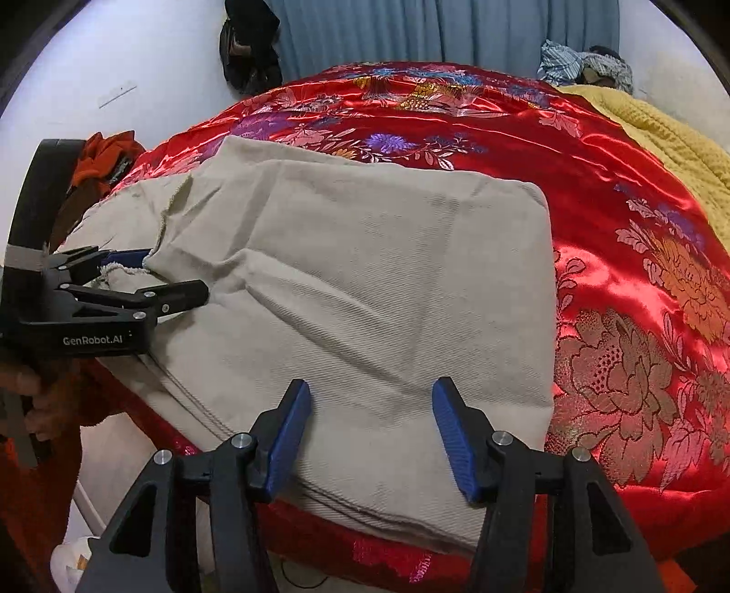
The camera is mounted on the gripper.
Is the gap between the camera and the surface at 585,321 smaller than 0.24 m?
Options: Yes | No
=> Yes
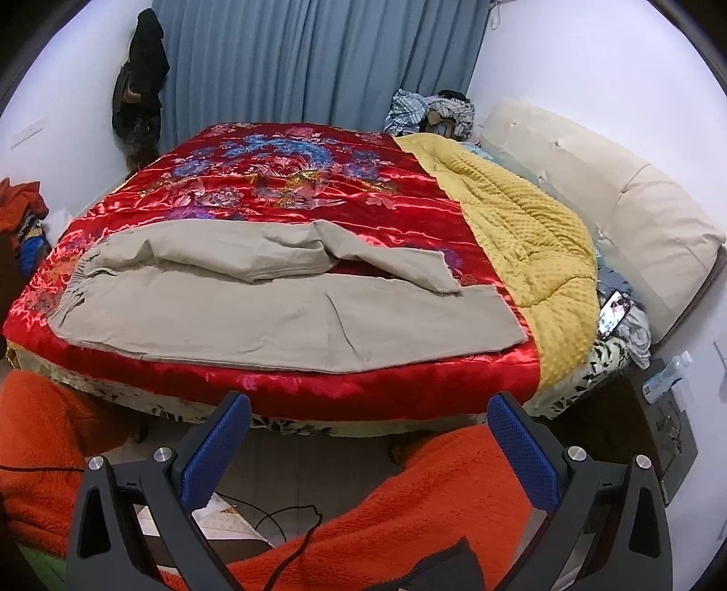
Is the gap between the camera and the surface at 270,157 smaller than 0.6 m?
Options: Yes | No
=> No
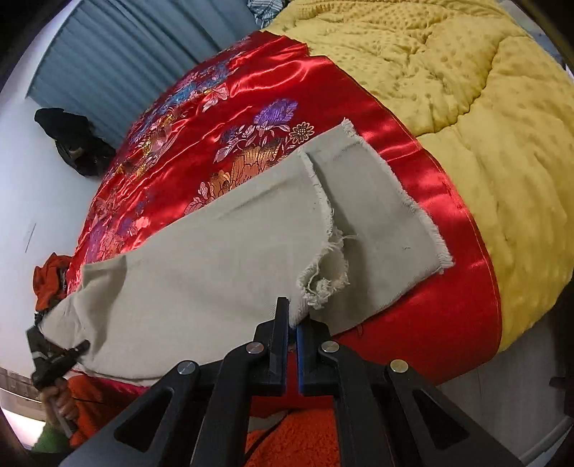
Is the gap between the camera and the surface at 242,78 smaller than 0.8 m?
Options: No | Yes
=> Yes
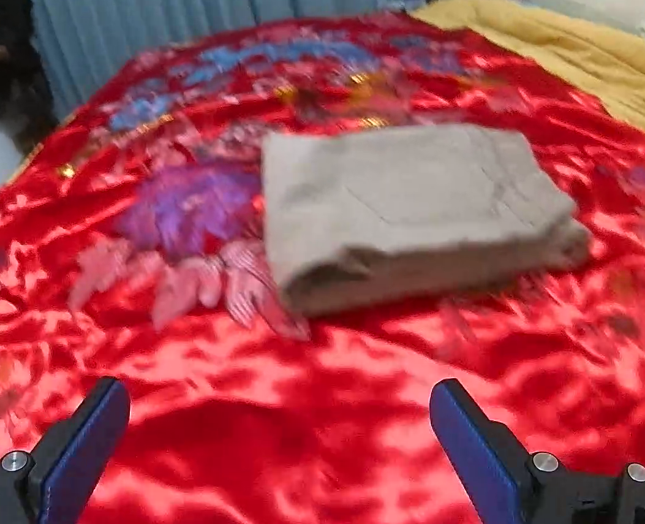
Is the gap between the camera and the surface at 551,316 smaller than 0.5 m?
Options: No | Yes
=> Yes
